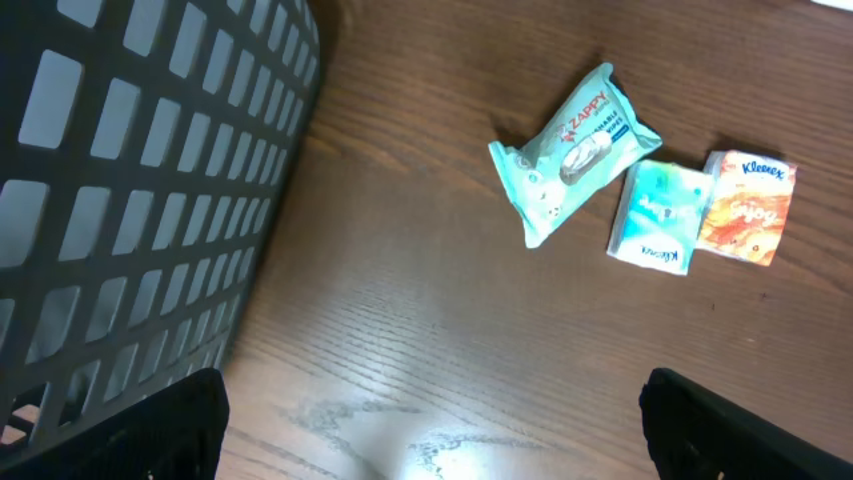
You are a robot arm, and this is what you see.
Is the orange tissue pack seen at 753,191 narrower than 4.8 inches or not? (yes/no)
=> Yes.
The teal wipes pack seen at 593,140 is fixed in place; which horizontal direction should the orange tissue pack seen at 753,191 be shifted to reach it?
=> Left.
